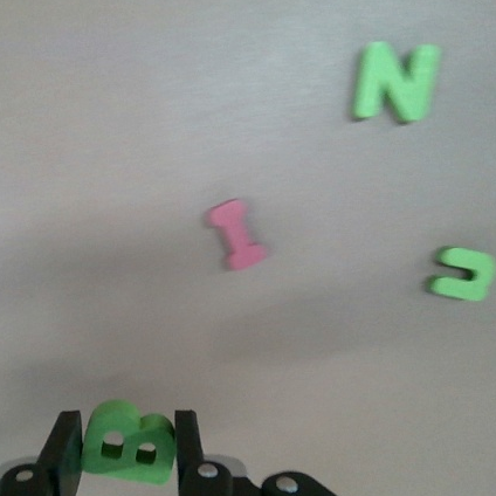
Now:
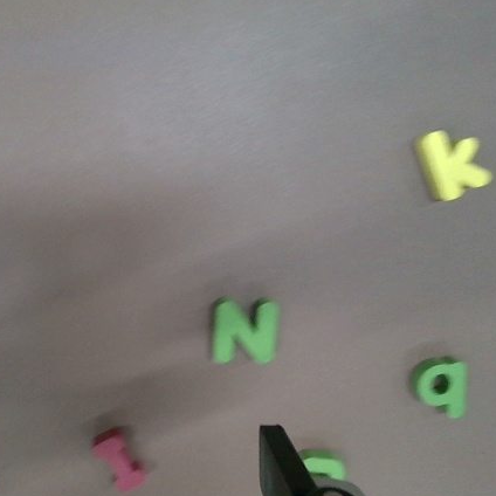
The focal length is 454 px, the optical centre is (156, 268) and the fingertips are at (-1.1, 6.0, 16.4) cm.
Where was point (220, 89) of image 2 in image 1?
out of view
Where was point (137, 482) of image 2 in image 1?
[256, 259]
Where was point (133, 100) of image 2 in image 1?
out of view
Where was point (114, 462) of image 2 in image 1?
[228, 234]
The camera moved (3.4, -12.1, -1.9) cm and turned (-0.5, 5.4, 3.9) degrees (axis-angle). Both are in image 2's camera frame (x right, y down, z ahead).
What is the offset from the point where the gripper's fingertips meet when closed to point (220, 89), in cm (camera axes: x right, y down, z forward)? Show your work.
Match in image 1: out of view, so can't triangulate
Depth by eye ≈ 20.1 cm
Right of the camera = (x - centre x) × depth / focal length = (220 - 156) × 20.1 / 454 = 2.8 cm
Down from the camera = (y - centre y) × depth / focal length = (89 - 268) × 20.1 / 454 = -7.9 cm
Offset = (right, down, depth) - fingertips = (2.8, -7.9, 20.1) - (-1.1, 6.0, 16.4) = (3.9, -13.9, 3.7) cm
Between the fingers? no
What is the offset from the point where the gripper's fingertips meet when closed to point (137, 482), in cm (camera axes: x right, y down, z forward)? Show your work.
Match in image 1: (256, 259)
Lens distortion: small
Corrected for the turn = (256, 259) rotated by (0.5, -5.4, -3.9) degrees = (211, 250)
Parallax in y = 250 - 482 = -232 px
Pixels from centre = 250 - 268 = -18 px
Depth = (focal length × move down - pixels from centre × move ahead) / parallax = (454 × (-12.1) - (-18) × (-1.9)) / (-232) = (-5493.4 - 34.2) / (-232) = -5527.6 / (-232) = 23.8 cm
Right of the camera = (x - centre x) × depth / focal length = (137 - 156) × 23.8 / 454 = -1.0 cm
Down from the camera = (y - centre y) × depth / focal length = (482 - 268) × 23.8 / 454 = 11.2 cm
Offset = (right, down, depth) - fingertips = (-1.0, 11.2, 23.8) - (-1.1, 6.0, 16.4) = (0.1, 5.2, 7.4) cm
Between the fingers? no
